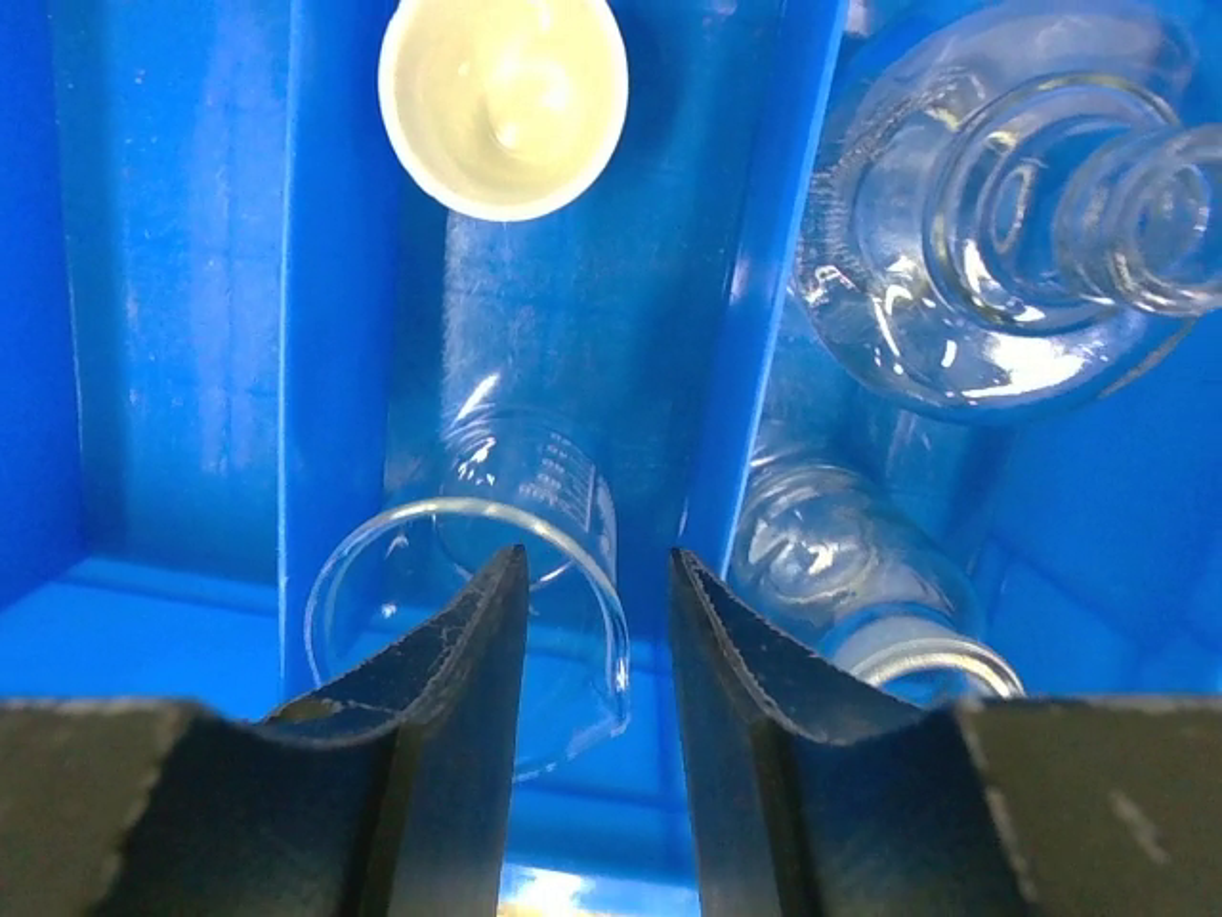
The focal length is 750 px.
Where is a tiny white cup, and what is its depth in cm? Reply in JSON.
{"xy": [503, 96], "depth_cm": 16.0}
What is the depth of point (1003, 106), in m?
0.114
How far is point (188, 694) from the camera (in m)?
0.162
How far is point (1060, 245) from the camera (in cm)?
10.4
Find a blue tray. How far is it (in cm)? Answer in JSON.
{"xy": [172, 287], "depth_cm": 18.4}
